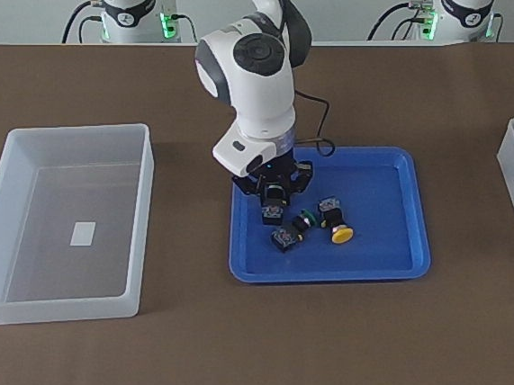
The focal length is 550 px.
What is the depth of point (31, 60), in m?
1.205
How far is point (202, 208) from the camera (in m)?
0.996
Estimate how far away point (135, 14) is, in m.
1.277
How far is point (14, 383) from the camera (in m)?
0.815
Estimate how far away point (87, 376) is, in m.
0.824
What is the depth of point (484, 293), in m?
0.914
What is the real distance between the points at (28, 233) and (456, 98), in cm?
86.6
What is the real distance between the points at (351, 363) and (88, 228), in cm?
50.2
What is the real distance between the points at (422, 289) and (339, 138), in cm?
33.8
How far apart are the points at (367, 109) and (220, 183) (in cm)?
34.4
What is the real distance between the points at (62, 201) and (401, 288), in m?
0.619
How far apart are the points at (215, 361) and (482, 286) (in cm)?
45.0
